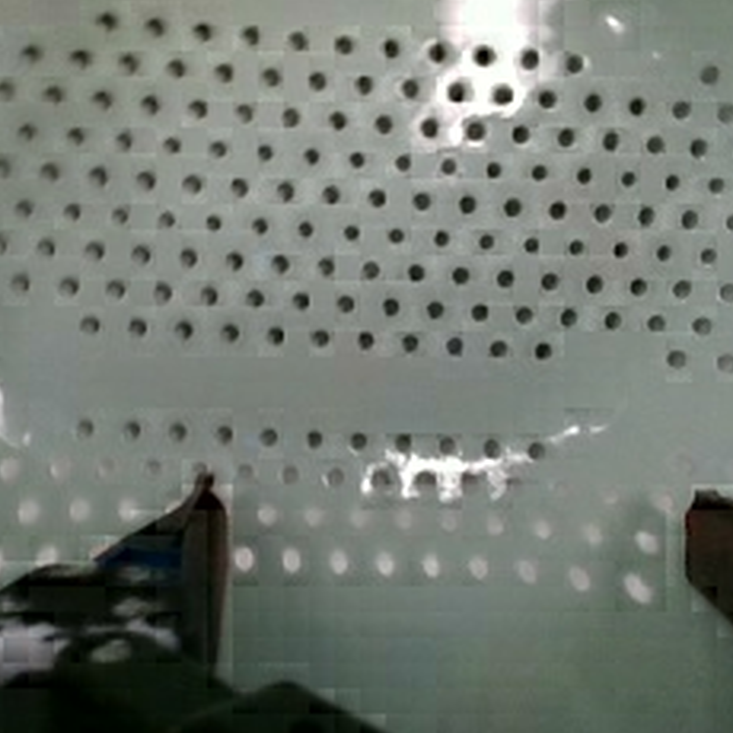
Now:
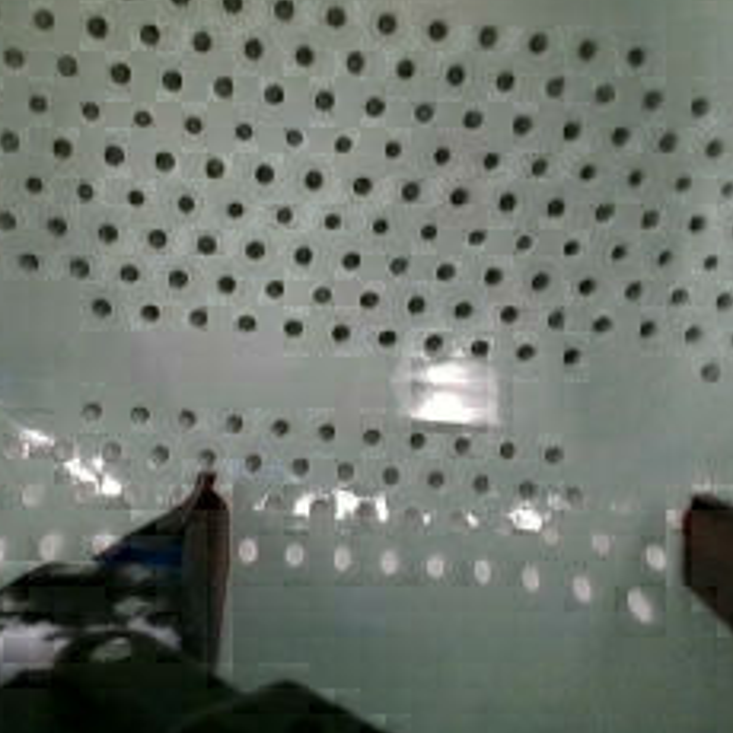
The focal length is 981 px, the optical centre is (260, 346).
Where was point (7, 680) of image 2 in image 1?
on the gripper
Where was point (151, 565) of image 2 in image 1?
on the gripper
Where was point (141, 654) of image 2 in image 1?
on the gripper
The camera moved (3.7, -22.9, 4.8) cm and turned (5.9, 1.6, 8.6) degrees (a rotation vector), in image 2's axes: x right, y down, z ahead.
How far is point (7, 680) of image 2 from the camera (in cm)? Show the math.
Same point in image 1: it moves with the camera, so can't triangulate
Estimated depth ≈ 10.6 cm
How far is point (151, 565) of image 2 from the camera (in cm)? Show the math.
Same point in image 1: it moves with the camera, so can't triangulate
Estimated depth ≈ 12.7 cm
